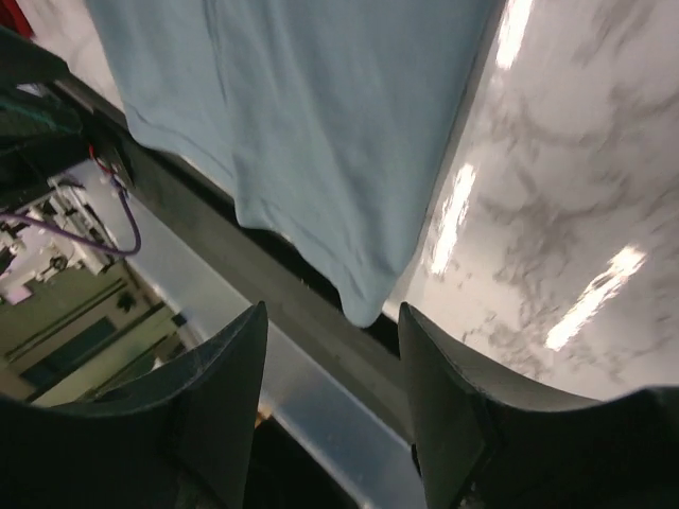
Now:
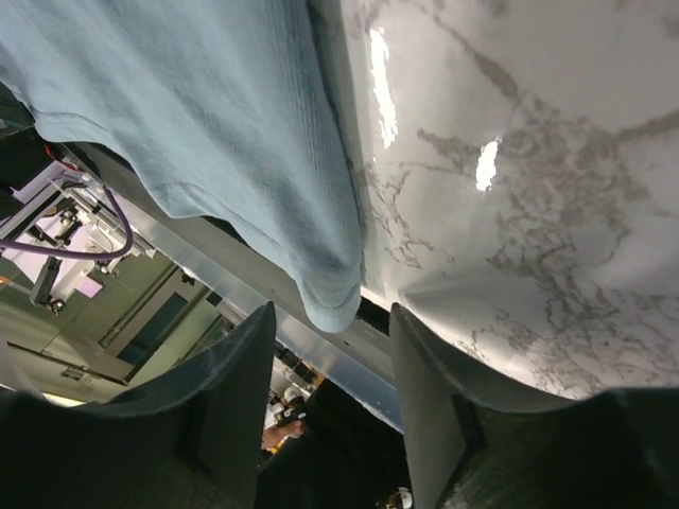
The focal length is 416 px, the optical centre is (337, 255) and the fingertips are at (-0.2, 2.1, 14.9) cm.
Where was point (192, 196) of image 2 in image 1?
[266, 211]
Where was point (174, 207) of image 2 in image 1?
[247, 218]
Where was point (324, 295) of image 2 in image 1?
[369, 292]
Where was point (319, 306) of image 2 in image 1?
[361, 301]
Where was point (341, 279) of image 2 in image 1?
[387, 281]
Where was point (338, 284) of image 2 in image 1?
[384, 285]
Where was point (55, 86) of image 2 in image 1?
[176, 106]
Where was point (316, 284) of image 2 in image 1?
[366, 282]
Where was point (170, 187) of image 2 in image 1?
[252, 201]
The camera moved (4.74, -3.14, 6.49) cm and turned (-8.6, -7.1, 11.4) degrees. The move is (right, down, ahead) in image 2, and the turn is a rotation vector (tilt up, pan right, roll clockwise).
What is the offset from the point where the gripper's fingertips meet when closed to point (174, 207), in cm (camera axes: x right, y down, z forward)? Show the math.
Same point in image 1: (247, 218)
Lens distortion: small
Without the rotation = (247, 218) rotated by (8.6, 7.1, -11.4) degrees = (287, 169)
Parallax in x = 287 − 174 = 113 px
Pixels from centre = 287 − 337 = -50 px
Depth = (focal length × move right − pixels from centre × move ahead) ÷ parallax = (416 × 4.74 − (-50) × 6.49) ÷ 113 = (1971.84 − (-324.5)) ÷ 113 = 2296.34 ÷ 113 = 20.3 cm
Right of the camera = (x − centre x) × depth ÷ focal length = (174 − 337) × 20.3 ÷ 416 = -8.0 cm
Down from the camera = (y − centre y) × depth ÷ focal length = (207 − 255) × 20.3 ÷ 416 = -2.3 cm
From the fingertips = (right, down, depth) − fingertips = (-8.0, -2.3, 20.3) − (-0.2, 2.1, 14.9) = (-7.8, -4.4, 5.4) cm
Would the fingertips close on that exact spot? no
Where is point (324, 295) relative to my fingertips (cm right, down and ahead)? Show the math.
Same point in image 1: (369, 292)
Lens distortion: small
Without the rotation = (369, 292) rotated by (8.6, 7.1, -11.4) degrees = (422, 217)
Parallax in x = 422 − 324 = 98 px
Pixels from centre = 422 − 337 = 85 px
Depth = (focal length × move right − pixels from centre × move ahead) ÷ parallax = (416 × 4.74 − 85 × 6.49) ÷ 98 = (1971.84 − 551.65) ÷ 98 = 1420.19 ÷ 98 = 14.5 cm
Right of the camera = (x − centre x) × depth ÷ focal length = (324 − 337) × 14.5 ÷ 416 = -0.5 cm
Down from the camera = (y − centre y) × depth ÷ focal length = (295 − 255) × 14.5 ÷ 416 = 1.4 cm
From the fingertips = (right, down, depth) − fingertips = (-0.5, 1.4, 14.5) − (-0.2, 2.1, 14.9) = (-0.3, -0.7, -0.4) cm
Would the fingertips close on that exact spot? yes
